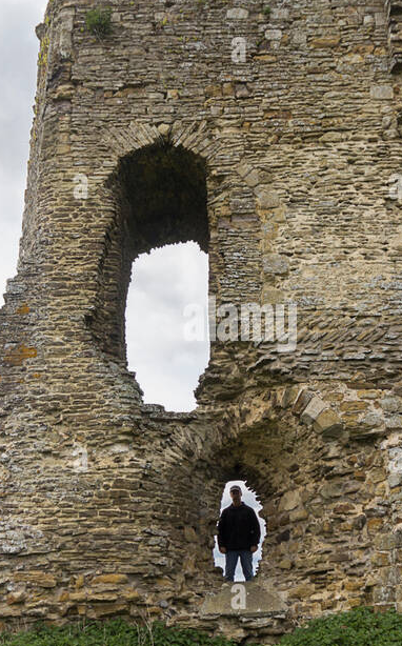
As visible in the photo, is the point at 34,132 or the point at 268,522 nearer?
the point at 268,522

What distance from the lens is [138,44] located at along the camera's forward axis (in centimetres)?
1072

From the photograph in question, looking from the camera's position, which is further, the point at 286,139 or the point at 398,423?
the point at 286,139

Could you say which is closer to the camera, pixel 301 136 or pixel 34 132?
pixel 301 136

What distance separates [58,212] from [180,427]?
133 inches

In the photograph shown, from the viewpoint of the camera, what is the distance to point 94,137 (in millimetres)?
10262

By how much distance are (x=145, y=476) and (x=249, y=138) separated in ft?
15.8

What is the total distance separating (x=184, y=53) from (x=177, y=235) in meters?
2.98

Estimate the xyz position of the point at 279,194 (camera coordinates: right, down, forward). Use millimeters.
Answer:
(1059, -1711, 9735)

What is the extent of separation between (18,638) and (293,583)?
3.14 m

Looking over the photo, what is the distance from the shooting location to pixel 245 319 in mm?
9133

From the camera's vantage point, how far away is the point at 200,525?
8.92 m

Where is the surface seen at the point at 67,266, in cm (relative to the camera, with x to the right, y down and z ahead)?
(-174, -73, 967)

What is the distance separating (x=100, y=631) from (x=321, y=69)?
786cm

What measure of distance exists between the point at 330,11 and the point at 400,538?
24.3ft

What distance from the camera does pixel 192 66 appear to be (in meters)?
10.5

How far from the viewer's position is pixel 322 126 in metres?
9.97

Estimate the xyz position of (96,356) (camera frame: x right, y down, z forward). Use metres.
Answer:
(-1.31, 0.43, 9.17)

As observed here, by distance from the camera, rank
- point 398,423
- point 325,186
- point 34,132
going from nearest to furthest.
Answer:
point 398,423 → point 325,186 → point 34,132

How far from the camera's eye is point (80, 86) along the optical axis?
34.7 feet

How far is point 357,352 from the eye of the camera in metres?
8.69

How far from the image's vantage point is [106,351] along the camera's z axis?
9618 mm

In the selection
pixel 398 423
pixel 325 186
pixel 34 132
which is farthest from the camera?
pixel 34 132
